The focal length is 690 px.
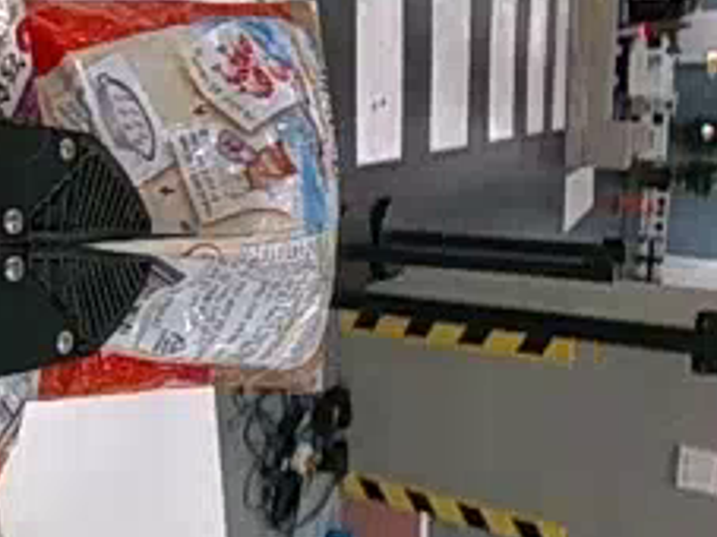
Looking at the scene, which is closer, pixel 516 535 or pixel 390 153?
pixel 516 535

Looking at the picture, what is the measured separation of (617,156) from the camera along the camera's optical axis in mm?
6124

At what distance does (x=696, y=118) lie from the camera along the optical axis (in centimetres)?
1302.1

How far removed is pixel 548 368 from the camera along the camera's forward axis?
210.6 centimetres

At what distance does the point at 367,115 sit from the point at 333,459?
3.976 feet

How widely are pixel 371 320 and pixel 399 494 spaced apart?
0.618 meters

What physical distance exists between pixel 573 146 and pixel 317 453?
4.802m

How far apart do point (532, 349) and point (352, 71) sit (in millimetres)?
1092

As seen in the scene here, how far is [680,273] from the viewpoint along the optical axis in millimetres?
13727

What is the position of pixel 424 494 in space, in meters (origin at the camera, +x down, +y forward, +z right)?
(0.768, 2.366, 0.225)

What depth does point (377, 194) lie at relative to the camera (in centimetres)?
261.6

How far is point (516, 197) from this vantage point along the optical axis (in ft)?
15.309

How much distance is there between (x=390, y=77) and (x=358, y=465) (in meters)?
1.443

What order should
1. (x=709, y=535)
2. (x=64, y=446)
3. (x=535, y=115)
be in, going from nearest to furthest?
(x=64, y=446), (x=709, y=535), (x=535, y=115)

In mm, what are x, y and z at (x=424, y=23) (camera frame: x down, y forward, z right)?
(-1035, 2852, 278)

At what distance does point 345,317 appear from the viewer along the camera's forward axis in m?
2.386

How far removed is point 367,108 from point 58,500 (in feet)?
7.080

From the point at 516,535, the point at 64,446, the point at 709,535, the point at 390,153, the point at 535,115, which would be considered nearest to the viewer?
the point at 64,446

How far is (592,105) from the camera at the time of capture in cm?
659.6

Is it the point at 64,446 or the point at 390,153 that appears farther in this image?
the point at 390,153

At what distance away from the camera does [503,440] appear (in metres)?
2.202

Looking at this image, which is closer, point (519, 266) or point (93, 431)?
point (93, 431)

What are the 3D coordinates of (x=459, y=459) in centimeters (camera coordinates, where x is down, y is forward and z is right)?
(62.9, 228.5, 33.2)
